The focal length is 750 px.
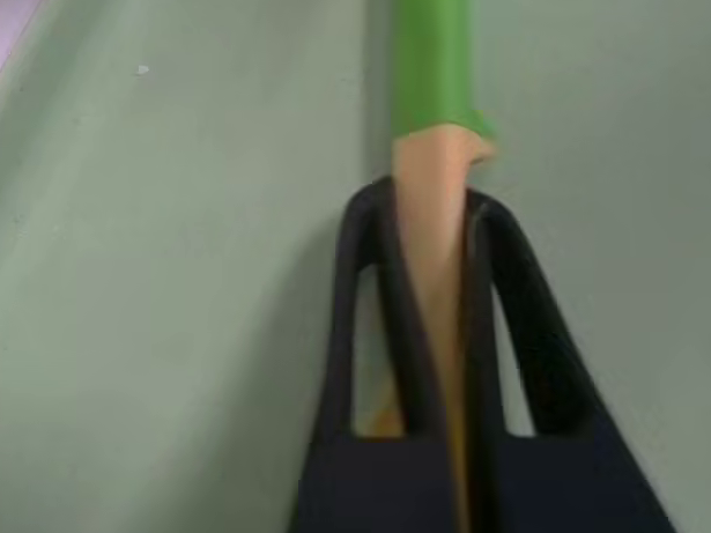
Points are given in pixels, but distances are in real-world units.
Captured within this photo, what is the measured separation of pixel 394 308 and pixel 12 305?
0.215 ft

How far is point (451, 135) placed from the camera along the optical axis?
0.386ft

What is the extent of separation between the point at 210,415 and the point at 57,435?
2.4 cm

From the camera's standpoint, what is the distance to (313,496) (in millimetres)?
78

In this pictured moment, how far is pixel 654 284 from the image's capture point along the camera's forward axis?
0.420ft

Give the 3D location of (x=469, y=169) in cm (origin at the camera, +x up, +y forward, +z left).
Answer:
(1.7, 13.2, -2.0)

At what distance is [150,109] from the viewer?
13.3cm

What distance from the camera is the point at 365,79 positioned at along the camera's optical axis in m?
0.135

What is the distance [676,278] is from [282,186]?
0.070 meters

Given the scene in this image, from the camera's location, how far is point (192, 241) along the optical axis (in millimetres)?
128

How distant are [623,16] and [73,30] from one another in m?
0.102

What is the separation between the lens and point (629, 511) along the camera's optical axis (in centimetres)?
7.3

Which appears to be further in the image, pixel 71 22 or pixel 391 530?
pixel 71 22

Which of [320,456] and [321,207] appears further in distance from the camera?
[321,207]

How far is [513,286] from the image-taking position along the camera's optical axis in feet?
0.348

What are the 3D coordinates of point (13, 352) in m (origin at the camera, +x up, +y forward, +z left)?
(-0.014, 0.123, 0.056)

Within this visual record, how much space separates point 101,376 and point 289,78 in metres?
0.061

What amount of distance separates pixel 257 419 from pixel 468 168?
5.3 centimetres

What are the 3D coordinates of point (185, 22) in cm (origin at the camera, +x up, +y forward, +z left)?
(4.5, 13.7, 3.1)

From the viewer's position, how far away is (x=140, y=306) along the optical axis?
125mm
